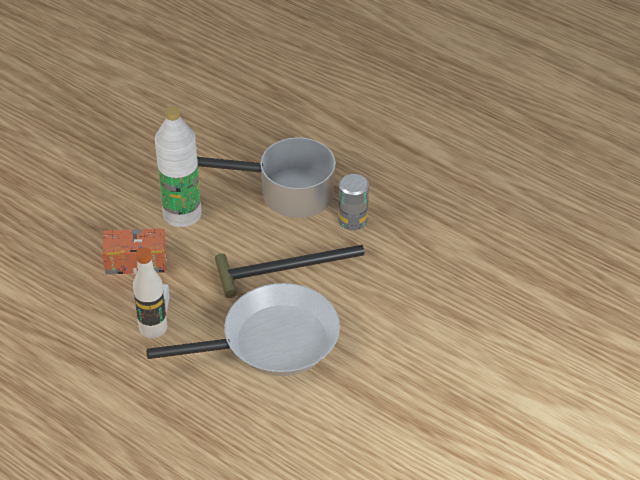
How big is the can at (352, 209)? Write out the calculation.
Physical span: about 13.1 cm
Edge pixels: (352, 230), (354, 174)
Span in pixels = sqrt((354 - 352)^2 + (230 - 174)^2) = 56 px
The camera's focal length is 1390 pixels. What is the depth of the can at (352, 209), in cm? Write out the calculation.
Distance from the camera = focal length * physical span / span in pixels = 1390 * 13.1 / 56 = 325.2 cm
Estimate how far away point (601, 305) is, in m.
2.985
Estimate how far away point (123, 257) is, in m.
3.002
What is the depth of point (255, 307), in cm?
295.9
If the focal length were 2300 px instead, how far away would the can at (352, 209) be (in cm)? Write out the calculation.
Distance from the camera = focal length * physical span / span in pixels = 2300 * 13.1 / 56 = 538.0 cm
